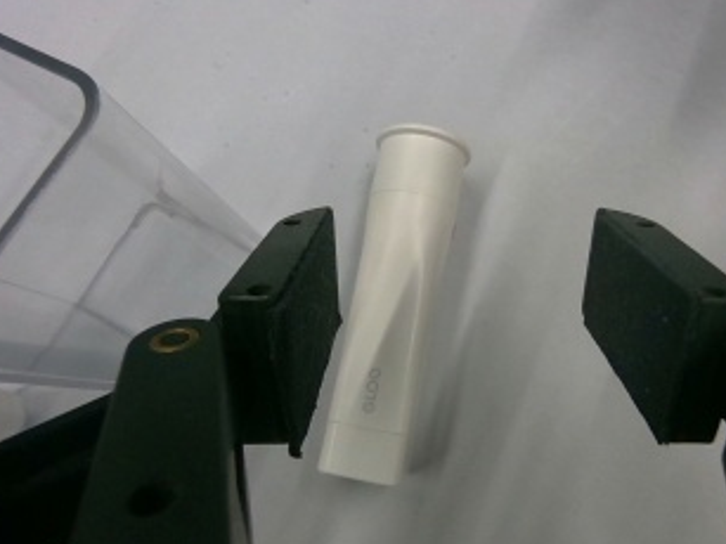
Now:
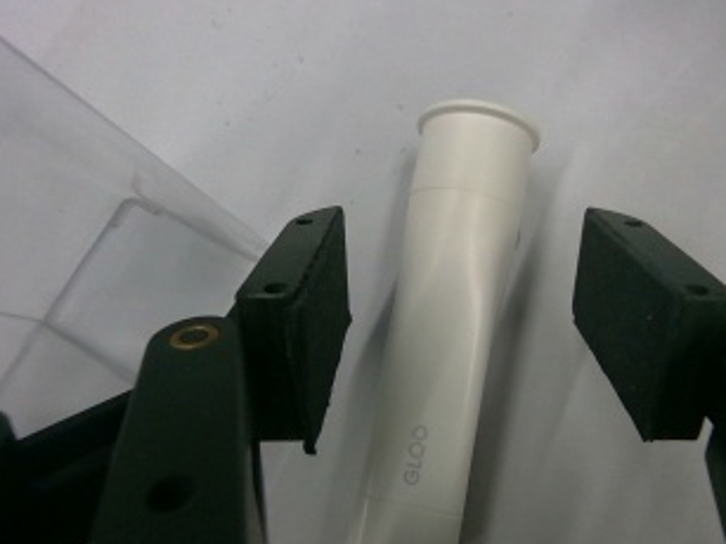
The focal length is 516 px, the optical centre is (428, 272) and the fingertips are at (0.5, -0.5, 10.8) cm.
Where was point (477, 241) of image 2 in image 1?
[418, 232]
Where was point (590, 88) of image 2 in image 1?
[515, 114]
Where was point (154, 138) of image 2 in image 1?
[172, 154]
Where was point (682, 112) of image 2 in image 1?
[587, 132]
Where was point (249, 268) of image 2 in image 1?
[236, 268]
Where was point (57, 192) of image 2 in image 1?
[90, 199]
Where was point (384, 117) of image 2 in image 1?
[352, 138]
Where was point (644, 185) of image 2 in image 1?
[558, 190]
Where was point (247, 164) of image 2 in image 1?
[244, 174]
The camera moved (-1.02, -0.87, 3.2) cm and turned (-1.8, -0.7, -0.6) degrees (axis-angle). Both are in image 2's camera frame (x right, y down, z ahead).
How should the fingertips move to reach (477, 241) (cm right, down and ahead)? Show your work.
In image 1: (418, 232)
Lens distortion: small
With the camera's turn undone = (418, 232) rotated by (1.8, 0.7, 0.6) degrees = (425, 216)
Shift in x = 425 - 477 = -52 px
Pixels from centre = 425 - 428 = -3 px
Depth = (focal length * move right - pixels from centre * move ahead) / shift = (516 * (-1.02) - (-3) * 3.2) / (-52) = (-526.32 - (-9.6)) / (-52) = -516.72 / (-52) = 9.9 cm
Right of the camera = (x - centre x) * depth / focal length = (477 - 428) * 9.9 / 516 = 0.9 cm
Down from the camera = (y - centre y) * depth / focal length = (241 - 272) * 9.9 / 516 = -0.6 cm
Offset = (right, down, depth) - fingertips = (0.9, -0.6, 9.9) - (0.5, -0.5, 10.8) = (0.4, -0.1, -0.9) cm
Between the fingers? yes
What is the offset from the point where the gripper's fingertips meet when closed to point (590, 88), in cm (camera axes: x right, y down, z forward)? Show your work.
In image 1: (515, 114)
Lens distortion: small
With the camera's turn undone = (515, 114) rotated by (1.8, 0.7, 0.6) degrees = (524, 97)
Shift in x = 524 - 590 = -66 px
Pixels from centre = 524 - 428 = 96 px
Depth = (focal length * move right - pixels from centre * move ahead) / shift = (516 * (-1.02) - 96 * 3.2) / (-66) = (-526.32 - 307.2) / (-66) = -833.52 / (-66) = 12.6 cm
Right of the camera = (x - centre x) * depth / focal length = (590 - 428) * 12.6 / 516 = 4.0 cm
Down from the camera = (y - centre y) * depth / focal length = (88 - 272) * 12.6 / 516 = -4.5 cm
Offset = (right, down, depth) - fingertips = (4.0, -4.5, 12.6) - (0.5, -0.5, 10.8) = (3.5, -4.0, 1.8) cm
Between the fingers? no
